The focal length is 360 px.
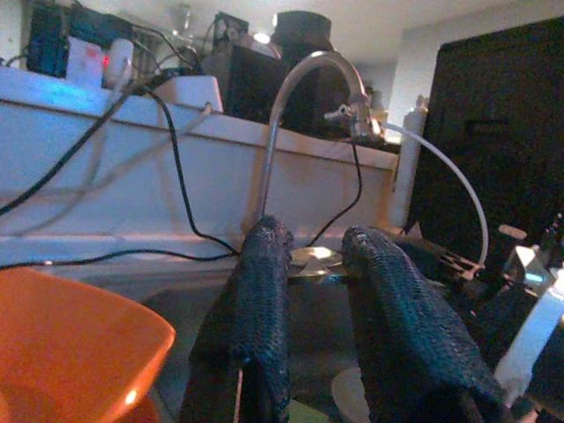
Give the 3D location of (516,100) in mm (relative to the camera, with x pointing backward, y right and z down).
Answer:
(-558, 376, -182)

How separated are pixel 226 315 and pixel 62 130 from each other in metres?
0.489

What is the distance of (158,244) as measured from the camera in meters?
0.550

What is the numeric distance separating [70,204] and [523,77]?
702mm

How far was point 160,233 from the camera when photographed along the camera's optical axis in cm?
55.9

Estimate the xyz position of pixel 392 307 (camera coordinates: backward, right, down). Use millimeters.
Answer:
(-66, 21, 17)

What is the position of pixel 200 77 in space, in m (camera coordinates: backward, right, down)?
(-0.502, -0.116, -0.193)

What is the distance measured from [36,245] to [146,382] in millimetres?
365

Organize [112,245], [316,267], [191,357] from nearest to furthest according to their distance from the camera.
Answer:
[191,357]
[316,267]
[112,245]

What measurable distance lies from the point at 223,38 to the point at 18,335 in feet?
2.332

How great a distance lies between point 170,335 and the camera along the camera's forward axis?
0.228 m

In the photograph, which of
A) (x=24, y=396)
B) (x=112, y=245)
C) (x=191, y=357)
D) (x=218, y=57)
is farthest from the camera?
(x=218, y=57)

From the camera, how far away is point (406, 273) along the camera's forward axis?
0.073 metres

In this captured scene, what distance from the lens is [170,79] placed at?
49.9 centimetres

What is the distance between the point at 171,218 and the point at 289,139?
241 mm

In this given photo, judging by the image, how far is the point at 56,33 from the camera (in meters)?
0.473

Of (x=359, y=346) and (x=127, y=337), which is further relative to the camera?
(x=127, y=337)

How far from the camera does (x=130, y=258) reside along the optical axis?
0.522 meters

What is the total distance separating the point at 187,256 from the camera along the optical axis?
566 millimetres

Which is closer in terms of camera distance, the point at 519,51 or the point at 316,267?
the point at 316,267

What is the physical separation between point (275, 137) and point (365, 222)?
36.0cm

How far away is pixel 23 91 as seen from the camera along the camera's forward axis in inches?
16.03

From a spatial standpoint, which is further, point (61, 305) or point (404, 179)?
point (404, 179)
